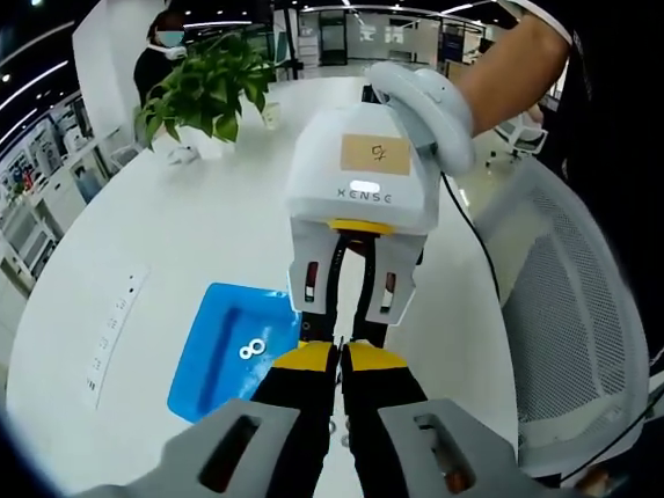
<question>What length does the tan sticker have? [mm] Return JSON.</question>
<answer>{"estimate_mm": 25}</answer>
